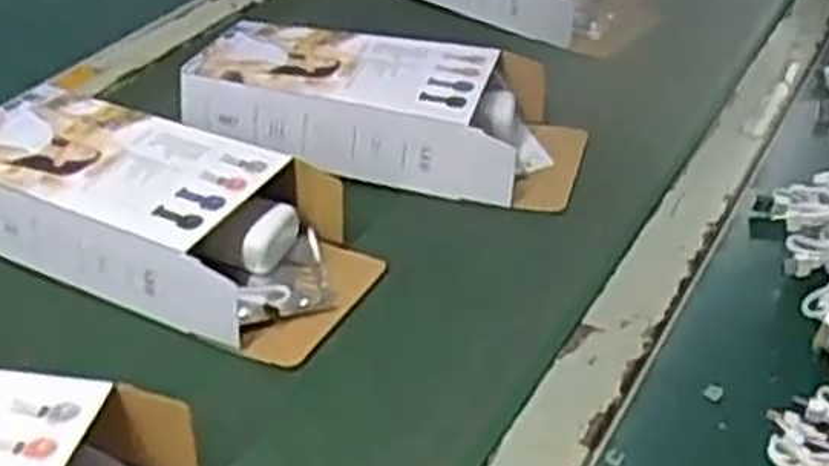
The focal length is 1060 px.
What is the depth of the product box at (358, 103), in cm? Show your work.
Edges: (179, 80), (587, 140)
Actual size ≈ 27.4 cm
Size in pixels = √((587 - 179)² + (140 - 80)²) = 412 px
Depth = focal length × actual size / size in pixels = 1060 × 27.4 / 412 = 70.5 cm
